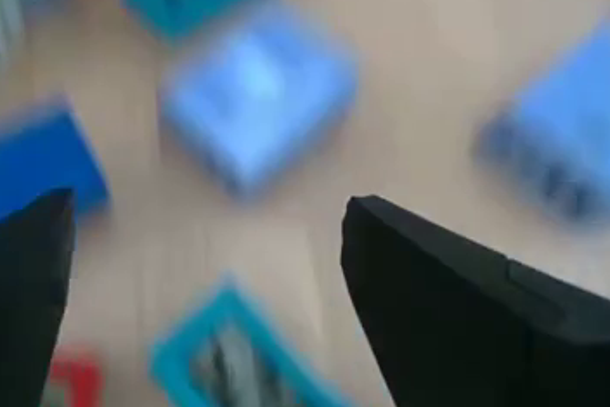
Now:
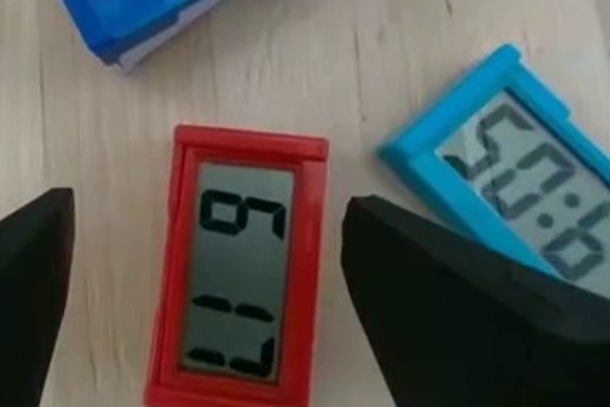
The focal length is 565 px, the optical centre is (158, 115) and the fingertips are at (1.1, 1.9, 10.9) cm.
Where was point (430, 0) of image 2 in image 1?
[195, 241]
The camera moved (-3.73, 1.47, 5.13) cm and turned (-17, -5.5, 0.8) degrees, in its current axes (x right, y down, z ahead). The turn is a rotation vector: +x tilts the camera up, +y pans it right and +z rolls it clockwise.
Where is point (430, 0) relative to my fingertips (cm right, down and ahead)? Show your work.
Same point in image 1: (195, 241)
Lens distortion: small
Corrected for the turn = (195, 241) rotated by (17, 5.5, -0.8) degrees = (250, 71)
Parallax in x = 250 - 430 = -180 px
Pixels from centre = 250 - 158 = 92 px
Depth = (focal length * move right - pixels from centre * move ahead) / parallax = (565 * (-3.73) - 92 * 5.13) / (-180) = (-2107.45 - 471.96) / (-180) = -2579.41 / (-180) = 14.3 cm
Right of the camera = (x - centre x) * depth / focal length = (430 - 158) * 14.3 / 565 = 6.9 cm
Down from the camera = (y - centre y) * depth / focal length = (0 - 115) * 14.3 / 565 = -2.9 cm
Offset = (right, down, depth) - fingertips = (6.9, -2.9, 14.3) - (1.1, 1.9, 10.9) = (5.8, -4.8, 3.4) cm
Between the fingers? no
